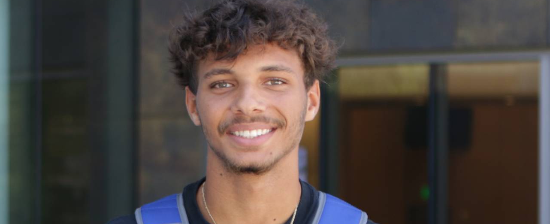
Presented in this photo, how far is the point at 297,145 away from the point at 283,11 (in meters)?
0.25

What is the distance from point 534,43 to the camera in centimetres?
732

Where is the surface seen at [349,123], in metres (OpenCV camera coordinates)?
(0.49, 0.08, 7.80)

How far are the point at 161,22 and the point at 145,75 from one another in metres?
0.39

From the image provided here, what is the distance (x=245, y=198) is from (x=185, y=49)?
30cm

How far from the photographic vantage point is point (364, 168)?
771cm

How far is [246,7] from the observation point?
2114 mm

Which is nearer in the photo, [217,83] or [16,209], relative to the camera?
[217,83]

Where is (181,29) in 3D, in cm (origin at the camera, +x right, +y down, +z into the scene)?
(-18, -16, 217)

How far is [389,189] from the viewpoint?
7.63m

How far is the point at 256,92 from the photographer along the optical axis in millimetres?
2063

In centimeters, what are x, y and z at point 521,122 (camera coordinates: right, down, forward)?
(154, 7, 742)

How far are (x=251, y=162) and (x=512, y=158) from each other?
5.57 m

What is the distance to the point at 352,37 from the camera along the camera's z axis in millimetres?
7642

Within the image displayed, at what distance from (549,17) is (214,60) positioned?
5.54m

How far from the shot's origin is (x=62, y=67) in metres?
7.77

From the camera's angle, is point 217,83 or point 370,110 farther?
point 370,110

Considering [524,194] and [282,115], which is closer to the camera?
[282,115]

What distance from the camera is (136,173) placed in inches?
321

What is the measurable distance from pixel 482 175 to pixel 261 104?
561 cm

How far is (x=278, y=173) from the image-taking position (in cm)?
211
